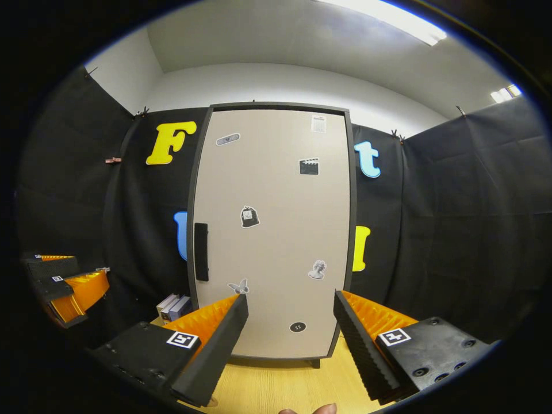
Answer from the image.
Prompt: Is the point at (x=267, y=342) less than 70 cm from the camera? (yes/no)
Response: yes

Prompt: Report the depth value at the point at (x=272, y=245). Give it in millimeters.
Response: 372 mm

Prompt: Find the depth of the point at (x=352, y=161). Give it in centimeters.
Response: 37.5 cm

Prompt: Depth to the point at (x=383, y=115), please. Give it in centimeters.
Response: 122.1 cm

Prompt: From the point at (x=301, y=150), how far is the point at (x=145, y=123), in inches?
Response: 42.0 in

